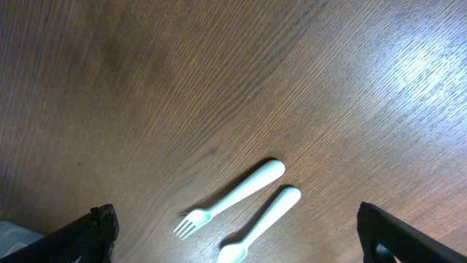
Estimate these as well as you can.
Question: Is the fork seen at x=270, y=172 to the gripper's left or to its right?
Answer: right

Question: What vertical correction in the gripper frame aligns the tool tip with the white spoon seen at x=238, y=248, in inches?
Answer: 7.5 inches down

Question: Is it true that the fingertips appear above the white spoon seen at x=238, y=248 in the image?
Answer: yes

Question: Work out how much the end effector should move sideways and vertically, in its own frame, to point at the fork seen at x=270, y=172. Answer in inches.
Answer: 1.6 inches right; 2.8 inches down

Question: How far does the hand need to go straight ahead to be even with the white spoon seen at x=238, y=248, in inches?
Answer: around 5.6 inches

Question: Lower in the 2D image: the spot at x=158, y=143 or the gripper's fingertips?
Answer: the gripper's fingertips

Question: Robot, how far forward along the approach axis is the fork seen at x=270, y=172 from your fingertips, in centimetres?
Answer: around 13.4 centimetres

